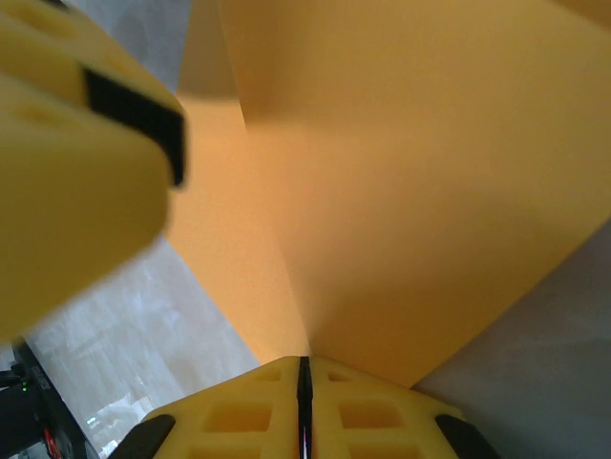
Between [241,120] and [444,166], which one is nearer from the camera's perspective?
[444,166]

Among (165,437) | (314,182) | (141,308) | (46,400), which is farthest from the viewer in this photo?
(46,400)

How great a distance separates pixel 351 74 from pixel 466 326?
0.049m

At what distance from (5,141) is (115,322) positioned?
7.10 inches

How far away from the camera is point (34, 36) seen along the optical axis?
0.052 meters

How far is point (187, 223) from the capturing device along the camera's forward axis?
0.120 m

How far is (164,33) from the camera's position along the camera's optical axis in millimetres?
105

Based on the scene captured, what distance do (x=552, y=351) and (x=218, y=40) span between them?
93 millimetres

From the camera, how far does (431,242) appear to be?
65 mm

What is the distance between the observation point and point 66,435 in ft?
1.067

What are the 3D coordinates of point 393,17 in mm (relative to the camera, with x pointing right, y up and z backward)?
(14, 35, -60)

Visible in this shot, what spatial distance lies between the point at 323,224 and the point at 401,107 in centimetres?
2.9

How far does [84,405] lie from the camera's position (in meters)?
0.285

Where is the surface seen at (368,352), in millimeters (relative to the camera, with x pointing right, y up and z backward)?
(13, -26, -81)

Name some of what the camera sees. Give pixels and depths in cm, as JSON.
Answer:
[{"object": "sheet", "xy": [430, 191], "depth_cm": 6.3}]

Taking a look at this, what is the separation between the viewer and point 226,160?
0.323ft

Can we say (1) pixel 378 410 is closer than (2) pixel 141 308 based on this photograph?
Yes

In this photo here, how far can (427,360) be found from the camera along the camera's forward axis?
72 millimetres
